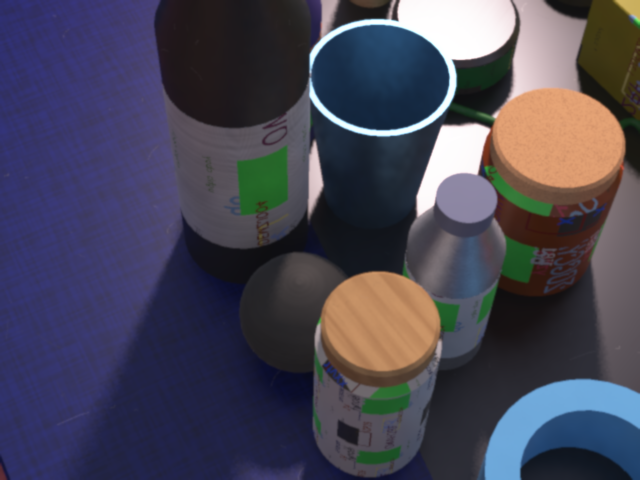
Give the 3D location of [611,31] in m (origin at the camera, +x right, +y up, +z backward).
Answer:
(0.186, 0.133, -0.768)

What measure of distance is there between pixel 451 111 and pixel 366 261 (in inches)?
5.13

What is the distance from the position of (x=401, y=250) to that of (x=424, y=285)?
0.369 ft

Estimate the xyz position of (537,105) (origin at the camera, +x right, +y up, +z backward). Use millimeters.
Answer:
(118, 73, -656)

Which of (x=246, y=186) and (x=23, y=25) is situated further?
(x=23, y=25)

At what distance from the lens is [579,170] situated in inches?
24.91

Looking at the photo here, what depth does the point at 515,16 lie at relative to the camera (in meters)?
0.793

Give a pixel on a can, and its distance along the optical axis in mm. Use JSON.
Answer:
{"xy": [468, 36], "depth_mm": 782}

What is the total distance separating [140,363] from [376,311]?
0.181m

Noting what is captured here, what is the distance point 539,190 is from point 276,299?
5.89 inches

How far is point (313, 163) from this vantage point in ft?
2.521

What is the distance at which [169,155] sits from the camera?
30.34 inches

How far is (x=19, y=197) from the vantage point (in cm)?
75.1

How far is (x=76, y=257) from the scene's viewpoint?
2.389 feet

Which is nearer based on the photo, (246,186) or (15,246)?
(246,186)

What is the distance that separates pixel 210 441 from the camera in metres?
0.665

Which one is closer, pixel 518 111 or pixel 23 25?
pixel 518 111

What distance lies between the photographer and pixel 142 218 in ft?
2.441

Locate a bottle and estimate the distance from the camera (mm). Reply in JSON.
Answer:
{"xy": [458, 262], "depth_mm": 603}
